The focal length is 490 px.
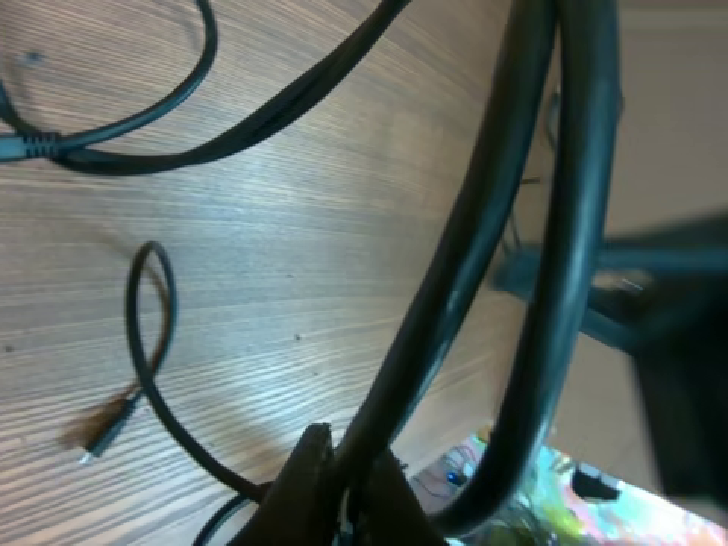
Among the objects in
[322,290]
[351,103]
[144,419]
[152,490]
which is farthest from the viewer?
[322,290]

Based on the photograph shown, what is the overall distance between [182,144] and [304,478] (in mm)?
278

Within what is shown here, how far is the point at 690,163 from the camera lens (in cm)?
79.3

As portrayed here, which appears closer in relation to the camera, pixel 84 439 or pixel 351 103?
pixel 84 439

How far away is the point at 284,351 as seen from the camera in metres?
0.434

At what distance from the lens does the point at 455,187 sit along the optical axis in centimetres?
58.8

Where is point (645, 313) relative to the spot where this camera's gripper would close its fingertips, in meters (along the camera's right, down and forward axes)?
(0.096, -0.021, 0.068)

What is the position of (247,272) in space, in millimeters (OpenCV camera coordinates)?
(-89, -1, 374)

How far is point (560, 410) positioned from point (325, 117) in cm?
76.6

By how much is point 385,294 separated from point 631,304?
0.381 meters

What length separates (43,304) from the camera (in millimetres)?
264

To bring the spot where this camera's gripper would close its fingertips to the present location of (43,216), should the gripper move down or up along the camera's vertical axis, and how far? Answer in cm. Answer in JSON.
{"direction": "up", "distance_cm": 6.4}

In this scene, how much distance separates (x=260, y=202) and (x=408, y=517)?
12.80 inches

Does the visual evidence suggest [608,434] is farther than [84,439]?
Yes

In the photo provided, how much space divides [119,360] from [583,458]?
0.863 m

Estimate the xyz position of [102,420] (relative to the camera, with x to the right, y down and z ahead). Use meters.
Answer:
(-0.171, 0.096, 0.312)

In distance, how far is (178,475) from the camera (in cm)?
37.8

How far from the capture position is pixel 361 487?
7.0cm

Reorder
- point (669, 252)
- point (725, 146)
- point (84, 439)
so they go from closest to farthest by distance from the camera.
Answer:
point (669, 252) < point (84, 439) < point (725, 146)

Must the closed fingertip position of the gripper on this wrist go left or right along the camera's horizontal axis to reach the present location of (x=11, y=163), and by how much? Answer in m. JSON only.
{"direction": "left", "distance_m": 0.170}

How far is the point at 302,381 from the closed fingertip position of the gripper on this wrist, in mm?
382

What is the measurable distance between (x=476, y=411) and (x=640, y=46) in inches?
26.89

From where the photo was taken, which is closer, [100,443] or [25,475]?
[25,475]

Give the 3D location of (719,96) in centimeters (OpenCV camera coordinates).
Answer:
(54.6, -27.2, 76.9)

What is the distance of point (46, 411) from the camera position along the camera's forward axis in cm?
28.2

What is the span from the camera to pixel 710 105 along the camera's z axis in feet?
2.544

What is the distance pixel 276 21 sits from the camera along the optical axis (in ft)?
1.081
